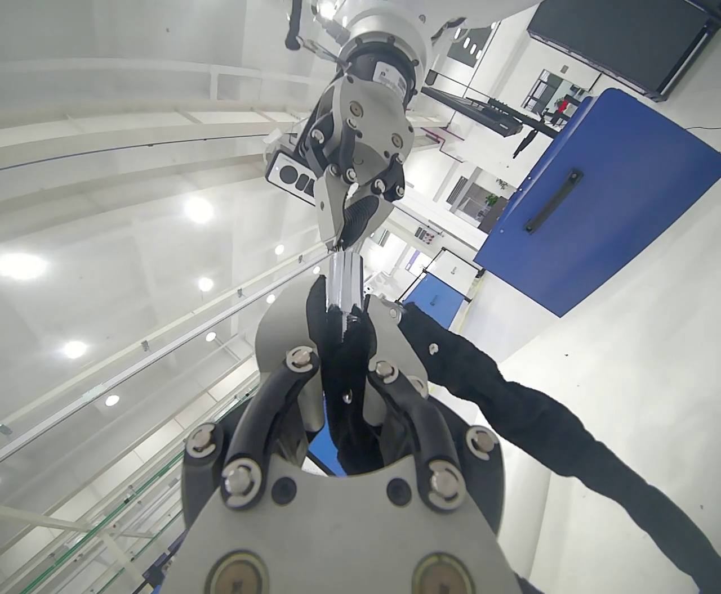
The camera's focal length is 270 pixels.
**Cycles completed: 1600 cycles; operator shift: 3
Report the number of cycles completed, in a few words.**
1600 cycles

**Tell me the distance from the camera to pixel column 273, row 76. Give it in meters.**
around 3.52 m

**Depth check: which is nearer the camera, the chrome cylinder at column 345, row 281 or pixel column 207, row 290?**
the chrome cylinder at column 345, row 281

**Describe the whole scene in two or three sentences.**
Two grey and black robot grippers face each other, with a shiny silver object between their fingertips. The view is tilted, showing a bright white indoor space with round ceiling lights on the left. On the right there is a blue panel with a dark handle, along with a dark sleeved cable.

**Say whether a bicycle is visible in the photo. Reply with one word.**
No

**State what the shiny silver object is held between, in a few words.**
Two robot grippers

